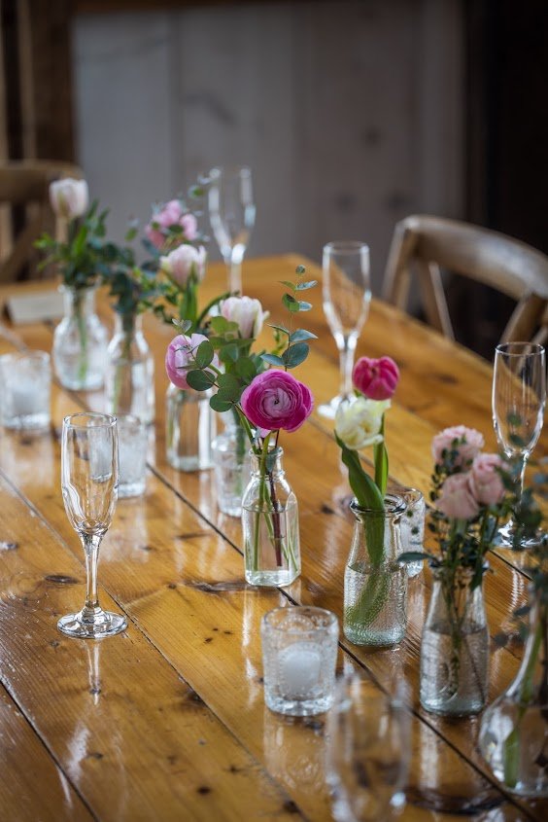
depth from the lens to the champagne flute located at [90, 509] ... 1.62 m
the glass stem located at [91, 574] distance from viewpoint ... 1.65 m
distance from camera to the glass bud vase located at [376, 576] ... 1.60 m
